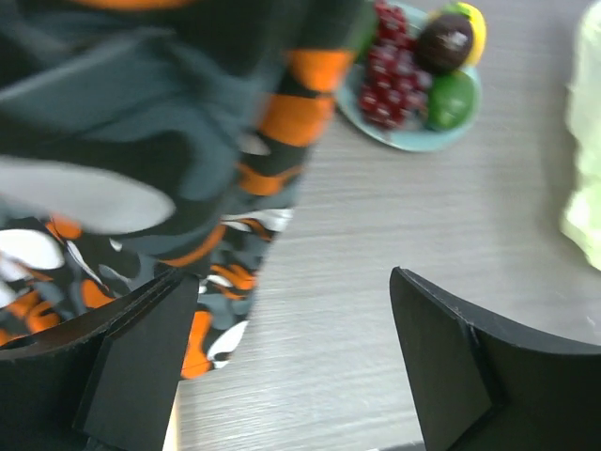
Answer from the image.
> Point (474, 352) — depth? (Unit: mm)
It's about 78 mm away.
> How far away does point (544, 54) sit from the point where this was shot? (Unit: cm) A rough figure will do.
It's roughly 57 cm from the lens.
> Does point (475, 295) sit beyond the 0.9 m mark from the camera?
No.
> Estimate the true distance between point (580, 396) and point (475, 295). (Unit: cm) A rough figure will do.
Somewhere around 43 cm.
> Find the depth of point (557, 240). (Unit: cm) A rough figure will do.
That's 49 cm.
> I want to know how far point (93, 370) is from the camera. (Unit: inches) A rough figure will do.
I'd estimate 3 in.
